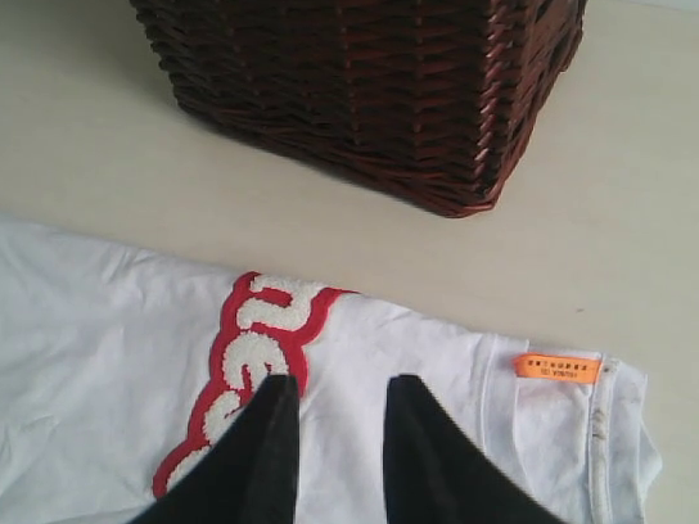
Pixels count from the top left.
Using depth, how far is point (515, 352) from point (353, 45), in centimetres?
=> About 20.8 centimeters, straight-line.
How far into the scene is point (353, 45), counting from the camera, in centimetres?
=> Around 35.9 centimeters.
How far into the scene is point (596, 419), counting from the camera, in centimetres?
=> It's 36.3 centimeters away.
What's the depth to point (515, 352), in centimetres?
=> Approximately 39.3 centimeters.
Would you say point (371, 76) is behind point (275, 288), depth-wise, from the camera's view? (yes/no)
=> No.
